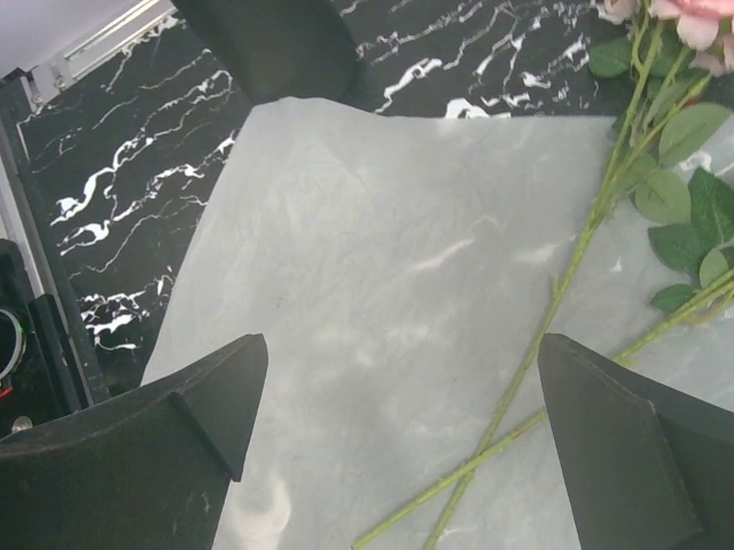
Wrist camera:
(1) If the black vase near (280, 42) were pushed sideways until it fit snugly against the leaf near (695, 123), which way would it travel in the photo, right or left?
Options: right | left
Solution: right
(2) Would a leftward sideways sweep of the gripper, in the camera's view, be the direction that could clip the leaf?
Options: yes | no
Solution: no
